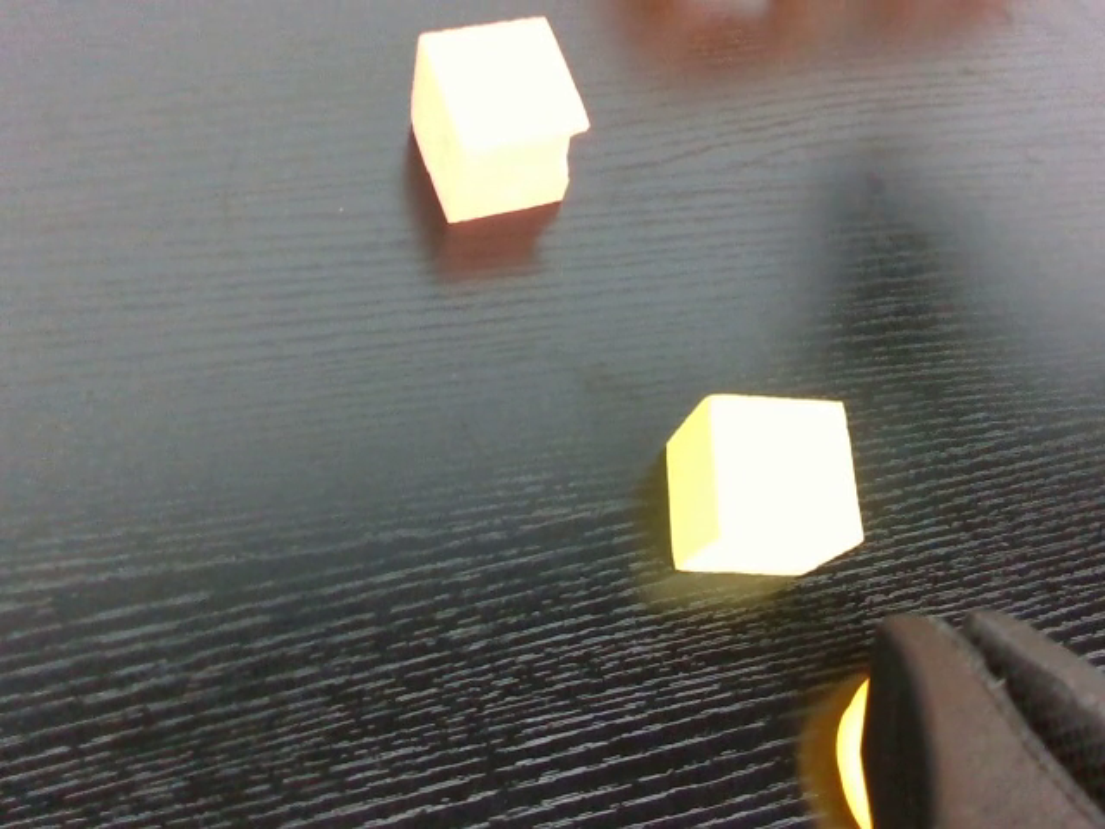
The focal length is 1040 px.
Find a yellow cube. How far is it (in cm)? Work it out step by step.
Location: (762, 474)
Endpoints: (669, 486), (855, 486)
Span in the image = 855 - 669 = 186 px
True span ~ 4.9 cm
Distance from the camera = focal length * true span / span in the image = 1040 * 4.9 / 186 = 27.4 cm
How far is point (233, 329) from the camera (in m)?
0.284
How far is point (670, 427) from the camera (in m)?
0.297
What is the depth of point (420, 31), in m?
0.338
